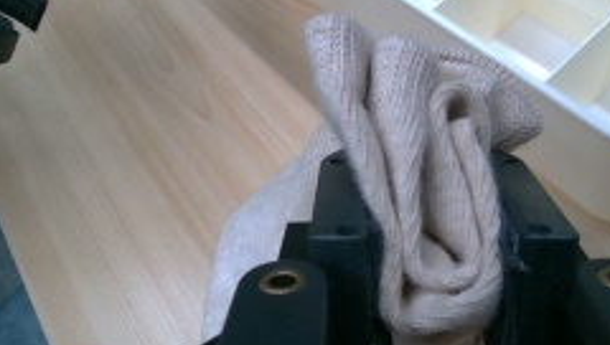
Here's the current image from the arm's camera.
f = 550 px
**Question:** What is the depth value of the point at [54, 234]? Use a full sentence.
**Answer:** From where the picture was taken, the point at [54, 234] is about 30.8 centimetres away.

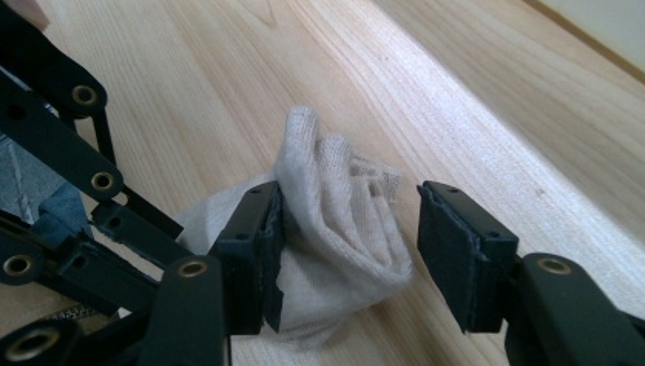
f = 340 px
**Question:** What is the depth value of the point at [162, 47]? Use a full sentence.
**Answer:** From where the picture was taken, the point at [162, 47] is about 18.1 centimetres away.

